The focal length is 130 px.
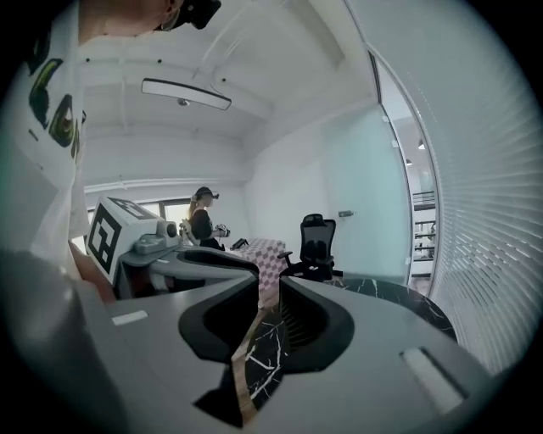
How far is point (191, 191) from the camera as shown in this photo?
258.1 cm

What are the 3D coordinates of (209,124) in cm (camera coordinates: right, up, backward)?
(-133.2, 200.9, -234.8)

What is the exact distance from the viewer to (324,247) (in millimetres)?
1536

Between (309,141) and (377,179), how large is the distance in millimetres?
1180

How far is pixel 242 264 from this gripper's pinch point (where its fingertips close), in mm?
36

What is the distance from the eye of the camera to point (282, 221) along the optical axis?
8.178ft

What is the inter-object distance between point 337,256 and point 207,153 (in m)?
3.34

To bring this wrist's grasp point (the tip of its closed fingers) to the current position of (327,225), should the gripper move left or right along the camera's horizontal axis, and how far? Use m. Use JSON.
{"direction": "right", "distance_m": 0.751}

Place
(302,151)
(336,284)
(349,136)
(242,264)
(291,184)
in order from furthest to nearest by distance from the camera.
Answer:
(291,184), (302,151), (349,136), (336,284), (242,264)

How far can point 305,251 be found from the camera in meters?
1.75

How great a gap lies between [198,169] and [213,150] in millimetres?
636

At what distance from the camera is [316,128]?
68.91 inches

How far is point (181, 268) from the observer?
93 mm

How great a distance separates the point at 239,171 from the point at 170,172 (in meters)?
1.62

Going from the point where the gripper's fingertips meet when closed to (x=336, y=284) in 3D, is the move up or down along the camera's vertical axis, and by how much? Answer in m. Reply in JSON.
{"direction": "down", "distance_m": 0.371}

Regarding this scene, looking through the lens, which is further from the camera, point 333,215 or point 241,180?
point 241,180

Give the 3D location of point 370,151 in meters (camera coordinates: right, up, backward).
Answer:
(1.295, 0.809, -1.292)

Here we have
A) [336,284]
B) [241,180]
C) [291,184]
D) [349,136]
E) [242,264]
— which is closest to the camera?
[242,264]

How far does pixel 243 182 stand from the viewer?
3155mm

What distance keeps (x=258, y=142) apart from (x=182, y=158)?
1.71m

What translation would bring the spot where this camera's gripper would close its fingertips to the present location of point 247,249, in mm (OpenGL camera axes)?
(-293, -425, -1552)

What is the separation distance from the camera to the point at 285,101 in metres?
2.08

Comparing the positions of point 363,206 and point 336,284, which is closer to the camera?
point 336,284

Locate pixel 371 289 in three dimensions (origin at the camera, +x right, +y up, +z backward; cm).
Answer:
(53.7, -40.1, -51.0)

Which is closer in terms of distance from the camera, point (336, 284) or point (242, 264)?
point (242, 264)

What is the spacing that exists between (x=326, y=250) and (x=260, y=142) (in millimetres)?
2593

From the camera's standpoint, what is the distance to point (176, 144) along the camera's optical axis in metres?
2.18
